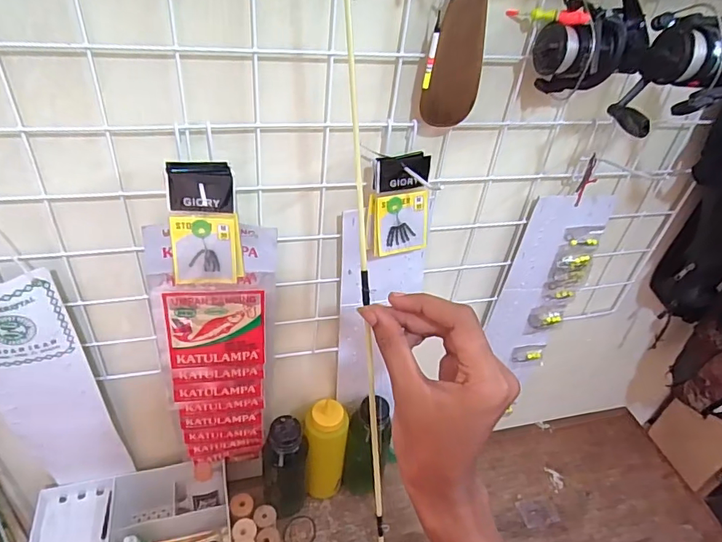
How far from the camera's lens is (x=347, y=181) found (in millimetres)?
464

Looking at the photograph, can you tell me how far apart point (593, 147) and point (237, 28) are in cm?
36.6

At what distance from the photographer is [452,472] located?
0.289m

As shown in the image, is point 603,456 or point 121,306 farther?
point 603,456

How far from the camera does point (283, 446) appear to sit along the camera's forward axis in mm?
629

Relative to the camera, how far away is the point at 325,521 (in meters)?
0.726

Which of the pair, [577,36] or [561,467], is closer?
[577,36]

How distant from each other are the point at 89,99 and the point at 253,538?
1.866 ft

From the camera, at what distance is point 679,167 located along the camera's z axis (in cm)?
55.8

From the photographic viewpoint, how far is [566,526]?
75.2cm

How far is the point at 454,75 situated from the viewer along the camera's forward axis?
399 millimetres

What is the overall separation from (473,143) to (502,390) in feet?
0.975

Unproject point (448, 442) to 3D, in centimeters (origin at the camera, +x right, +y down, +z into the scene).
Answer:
(5.1, 10.0, 28.5)

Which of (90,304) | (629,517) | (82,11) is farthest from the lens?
(629,517)

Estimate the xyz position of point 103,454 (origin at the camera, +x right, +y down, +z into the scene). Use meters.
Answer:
(-0.314, 0.223, 0.591)

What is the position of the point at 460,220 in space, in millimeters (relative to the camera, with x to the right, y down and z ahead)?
(109, -56, 535)

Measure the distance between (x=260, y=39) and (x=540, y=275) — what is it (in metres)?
0.413

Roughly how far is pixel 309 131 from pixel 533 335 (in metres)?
0.420

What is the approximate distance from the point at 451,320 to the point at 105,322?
15.09 inches

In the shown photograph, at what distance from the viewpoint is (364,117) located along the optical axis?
17.29 inches

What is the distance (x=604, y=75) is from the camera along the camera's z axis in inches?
16.23

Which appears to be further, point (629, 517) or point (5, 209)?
point (629, 517)

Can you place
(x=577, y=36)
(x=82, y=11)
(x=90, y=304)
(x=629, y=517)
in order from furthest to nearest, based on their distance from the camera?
(x=629, y=517), (x=90, y=304), (x=577, y=36), (x=82, y=11)
